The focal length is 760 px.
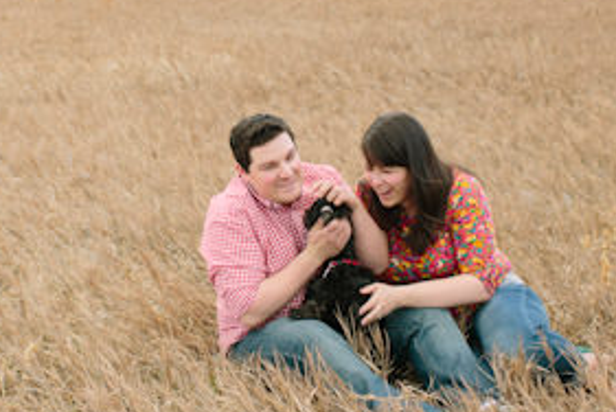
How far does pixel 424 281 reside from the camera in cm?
342

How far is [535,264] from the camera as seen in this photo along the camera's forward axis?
13.9 feet

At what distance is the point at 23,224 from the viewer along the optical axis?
483 centimetres

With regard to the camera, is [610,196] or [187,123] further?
[187,123]

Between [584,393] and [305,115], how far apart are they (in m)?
4.65

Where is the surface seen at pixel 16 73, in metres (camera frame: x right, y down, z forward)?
(-3.62, -1.64, 8.97)

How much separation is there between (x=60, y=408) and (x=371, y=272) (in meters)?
1.46

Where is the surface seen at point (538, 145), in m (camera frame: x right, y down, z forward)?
(1.81, -0.50, 6.36)

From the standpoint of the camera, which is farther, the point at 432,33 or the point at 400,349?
the point at 432,33

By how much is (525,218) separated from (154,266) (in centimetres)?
227

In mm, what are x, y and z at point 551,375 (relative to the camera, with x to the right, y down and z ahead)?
(896, 628, 3072)

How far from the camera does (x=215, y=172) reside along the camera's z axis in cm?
571

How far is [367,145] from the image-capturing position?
3.38 metres

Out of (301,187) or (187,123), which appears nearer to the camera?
(301,187)

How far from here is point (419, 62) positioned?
9227 mm

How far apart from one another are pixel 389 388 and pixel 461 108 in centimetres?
483

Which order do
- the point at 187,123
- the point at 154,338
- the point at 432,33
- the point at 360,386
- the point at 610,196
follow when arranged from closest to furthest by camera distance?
the point at 360,386 < the point at 154,338 < the point at 610,196 < the point at 187,123 < the point at 432,33

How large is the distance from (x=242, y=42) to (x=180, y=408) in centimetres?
809

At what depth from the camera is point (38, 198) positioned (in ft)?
17.3

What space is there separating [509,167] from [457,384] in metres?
2.98

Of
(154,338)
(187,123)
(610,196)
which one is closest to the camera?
(154,338)

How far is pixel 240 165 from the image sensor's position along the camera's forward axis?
3.36 metres

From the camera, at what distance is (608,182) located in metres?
5.39
